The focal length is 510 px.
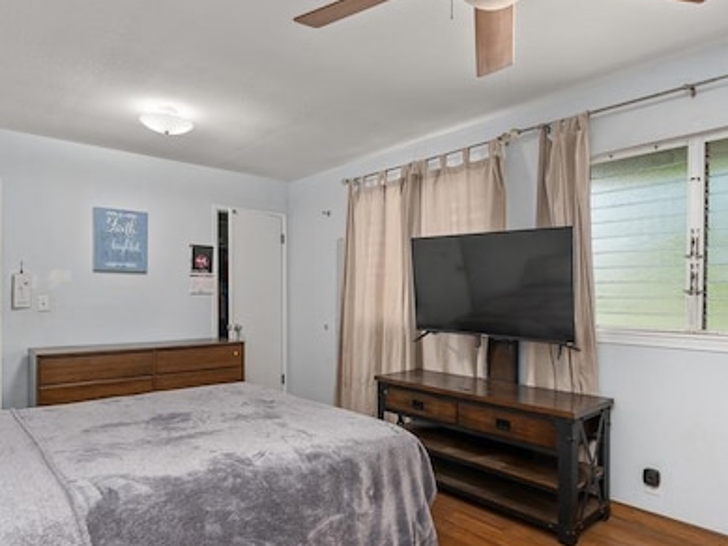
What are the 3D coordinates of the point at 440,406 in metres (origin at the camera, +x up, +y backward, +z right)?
(-0.84, -3.16, 0.48)

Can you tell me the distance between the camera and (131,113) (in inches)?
140

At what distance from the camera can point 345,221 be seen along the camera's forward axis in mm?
4858

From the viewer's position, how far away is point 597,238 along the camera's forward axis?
309cm

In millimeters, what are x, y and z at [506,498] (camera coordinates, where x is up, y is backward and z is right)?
(-1300, -2852, 821)

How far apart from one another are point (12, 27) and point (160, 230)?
235cm

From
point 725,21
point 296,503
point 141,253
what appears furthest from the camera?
point 141,253

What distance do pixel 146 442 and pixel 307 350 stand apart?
3326 millimetres

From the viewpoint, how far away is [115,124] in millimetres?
3795

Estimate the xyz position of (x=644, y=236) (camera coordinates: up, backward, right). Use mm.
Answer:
(200, -2902, 1597)

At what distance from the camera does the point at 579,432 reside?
2.51 metres

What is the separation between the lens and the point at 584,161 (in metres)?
2.98

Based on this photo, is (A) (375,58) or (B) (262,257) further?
(B) (262,257)

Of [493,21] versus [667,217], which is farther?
[667,217]

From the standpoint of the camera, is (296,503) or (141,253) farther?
(141,253)

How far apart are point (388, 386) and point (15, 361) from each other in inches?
111

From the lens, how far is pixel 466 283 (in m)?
3.34

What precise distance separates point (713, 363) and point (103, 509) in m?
2.77

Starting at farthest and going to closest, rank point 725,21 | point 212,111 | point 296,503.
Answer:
point 212,111
point 725,21
point 296,503

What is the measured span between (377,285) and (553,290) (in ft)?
5.72

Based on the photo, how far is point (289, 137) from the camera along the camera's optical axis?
13.3 feet

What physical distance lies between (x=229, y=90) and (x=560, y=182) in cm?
204

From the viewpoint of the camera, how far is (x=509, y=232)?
304 cm
